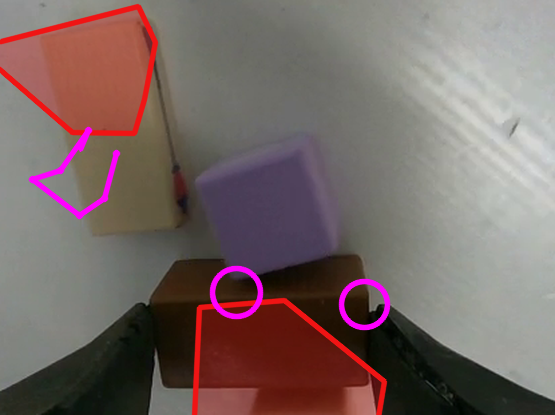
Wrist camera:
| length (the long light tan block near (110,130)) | 2 inches |
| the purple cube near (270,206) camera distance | 5 inches |
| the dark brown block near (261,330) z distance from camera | 6 inches |
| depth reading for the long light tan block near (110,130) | 6 inches |
